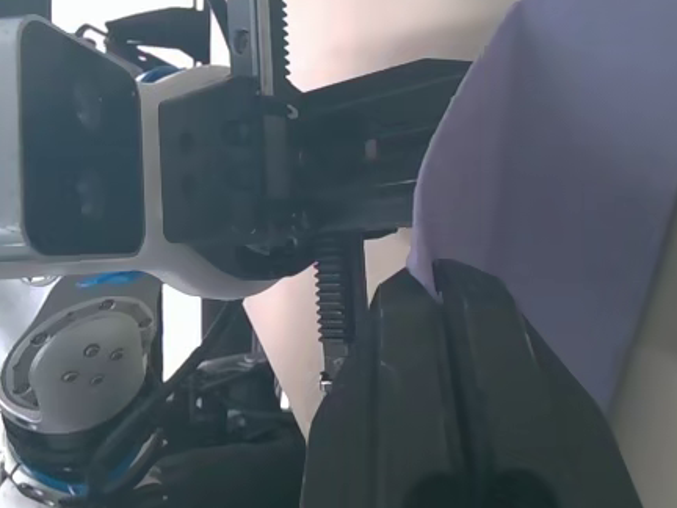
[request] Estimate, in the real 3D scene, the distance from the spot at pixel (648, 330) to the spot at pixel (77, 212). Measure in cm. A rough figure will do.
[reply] about 11 centimetres
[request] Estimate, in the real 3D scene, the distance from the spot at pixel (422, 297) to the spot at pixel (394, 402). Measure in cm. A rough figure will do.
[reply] about 2 centimetres
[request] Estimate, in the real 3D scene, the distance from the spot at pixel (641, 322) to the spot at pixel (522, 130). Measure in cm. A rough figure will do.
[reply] about 4 centimetres
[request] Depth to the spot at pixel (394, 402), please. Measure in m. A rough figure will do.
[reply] about 0.06 metres
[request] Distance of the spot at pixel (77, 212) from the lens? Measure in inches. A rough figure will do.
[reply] about 4 inches
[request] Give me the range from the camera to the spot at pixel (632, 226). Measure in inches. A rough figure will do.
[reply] about 4 inches
